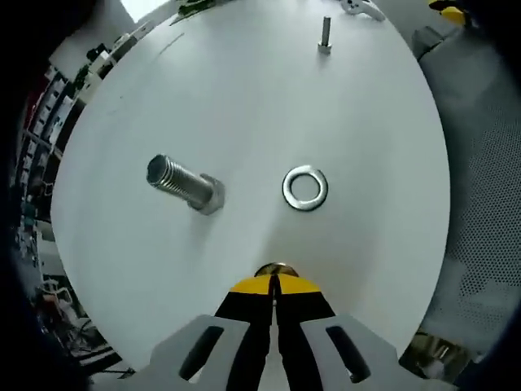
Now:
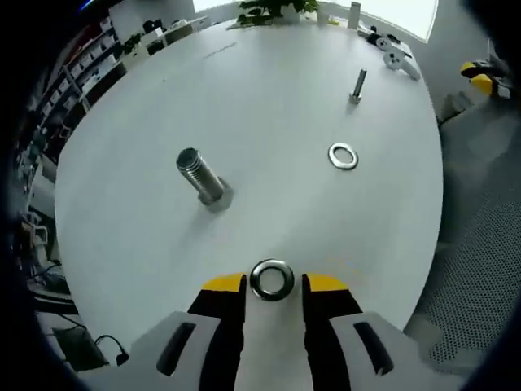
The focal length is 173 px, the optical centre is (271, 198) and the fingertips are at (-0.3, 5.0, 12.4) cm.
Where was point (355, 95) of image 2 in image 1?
[324, 45]
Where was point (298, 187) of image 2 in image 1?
[290, 160]
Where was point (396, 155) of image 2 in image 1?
[383, 98]
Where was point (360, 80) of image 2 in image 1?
[325, 28]
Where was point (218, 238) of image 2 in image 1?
[220, 242]
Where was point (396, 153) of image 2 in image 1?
[382, 96]
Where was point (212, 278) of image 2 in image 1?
[238, 280]
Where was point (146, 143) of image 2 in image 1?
[122, 165]
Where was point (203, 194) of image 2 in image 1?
[190, 200]
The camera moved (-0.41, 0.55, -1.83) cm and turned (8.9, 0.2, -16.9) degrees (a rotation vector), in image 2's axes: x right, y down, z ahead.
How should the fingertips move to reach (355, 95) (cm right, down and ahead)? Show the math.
Same point in image 1: (324, 45)
Lens distortion: too large to triangulate
Depth by eye ≈ 20.3 cm
Right of the camera ≈ 12.5 cm
Down from the camera ≈ -15.4 cm
From the fingertips = (right, down, depth) - fingertips = (12.5, -15.4, 20.3) - (-0.3, 5.0, 12.4) = (12.8, -20.4, 7.9) cm
Between the fingers? no
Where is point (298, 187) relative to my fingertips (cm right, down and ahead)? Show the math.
Same point in image 1: (290, 160)
Lens distortion: small
Corrected for the turn = (290, 160) rotated by (-8.9, -0.2, 16.9) degrees = (295, 194)
Shift in y = 194 - 187 = 7 px, too small to triangulate
Depth by eye ≈ 16.3 cm
Right of the camera = (x - centre x) × depth / focal length = (298 - 271) × 16.3 / 173 = 2.5 cm
Down from the camera = (y - centre y) × depth / focal length = (187 - 198) × 16.3 / 173 = -1.0 cm
From the fingertips = (right, down, depth) - fingertips = (2.5, -1.0, 16.3) - (-0.3, 5.0, 12.4) = (2.8, -6.0, 3.9) cm
Between the fingers? no
